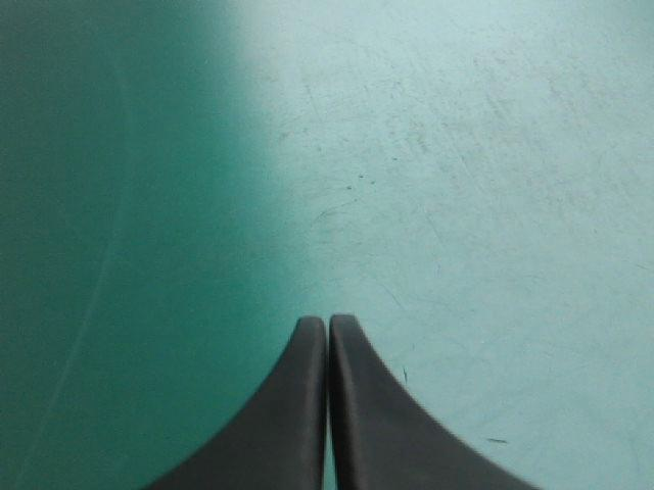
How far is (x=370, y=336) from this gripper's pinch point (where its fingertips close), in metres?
0.166

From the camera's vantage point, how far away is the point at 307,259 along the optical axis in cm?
31.5

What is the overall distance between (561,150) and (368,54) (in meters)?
0.183

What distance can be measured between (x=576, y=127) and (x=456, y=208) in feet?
0.418

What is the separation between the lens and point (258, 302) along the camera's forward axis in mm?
297

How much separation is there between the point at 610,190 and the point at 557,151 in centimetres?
4.6

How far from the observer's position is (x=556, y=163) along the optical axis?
0.359 metres

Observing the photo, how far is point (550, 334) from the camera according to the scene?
0.278 m

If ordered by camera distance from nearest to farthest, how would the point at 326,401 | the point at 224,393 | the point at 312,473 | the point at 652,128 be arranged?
1. the point at 312,473
2. the point at 326,401
3. the point at 224,393
4. the point at 652,128

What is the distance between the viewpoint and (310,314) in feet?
0.954

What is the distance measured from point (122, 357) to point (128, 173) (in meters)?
0.145

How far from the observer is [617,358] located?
268 millimetres

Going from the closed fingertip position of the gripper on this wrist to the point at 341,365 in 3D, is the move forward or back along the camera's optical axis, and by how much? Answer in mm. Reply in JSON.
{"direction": "back", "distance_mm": 28}

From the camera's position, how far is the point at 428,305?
0.957ft

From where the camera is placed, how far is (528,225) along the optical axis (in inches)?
12.84

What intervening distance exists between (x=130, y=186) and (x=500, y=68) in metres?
0.312

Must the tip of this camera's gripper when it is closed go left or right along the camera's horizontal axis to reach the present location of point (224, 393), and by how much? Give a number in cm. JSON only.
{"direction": "left", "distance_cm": 5.3}

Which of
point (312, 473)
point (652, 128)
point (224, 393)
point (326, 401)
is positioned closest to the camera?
point (312, 473)

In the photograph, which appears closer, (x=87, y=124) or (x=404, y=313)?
(x=404, y=313)

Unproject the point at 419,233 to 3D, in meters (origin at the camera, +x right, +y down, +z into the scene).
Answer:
(0.062, 0.009, 0.325)

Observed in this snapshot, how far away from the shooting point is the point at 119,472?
24.2 cm

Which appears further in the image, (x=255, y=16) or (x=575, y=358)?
(x=255, y=16)

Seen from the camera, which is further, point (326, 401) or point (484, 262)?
point (484, 262)

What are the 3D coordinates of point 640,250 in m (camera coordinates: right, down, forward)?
(0.193, 0.019, 0.311)

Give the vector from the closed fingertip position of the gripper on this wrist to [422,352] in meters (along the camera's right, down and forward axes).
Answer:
(0.052, 0.041, 0.154)

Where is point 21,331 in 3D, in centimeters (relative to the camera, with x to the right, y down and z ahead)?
(-17.1, 6.4, 29.1)

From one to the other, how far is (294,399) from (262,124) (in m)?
0.337
